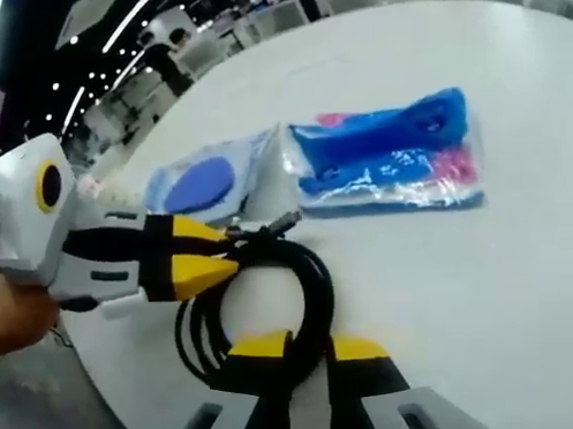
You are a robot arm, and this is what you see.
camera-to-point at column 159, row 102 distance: 378.8 centimetres
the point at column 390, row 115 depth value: 14.5 centimetres
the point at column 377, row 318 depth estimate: 11.3 centimetres
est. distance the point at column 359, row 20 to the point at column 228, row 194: 69.0 centimetres
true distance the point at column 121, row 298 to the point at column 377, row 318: 14.4 centimetres
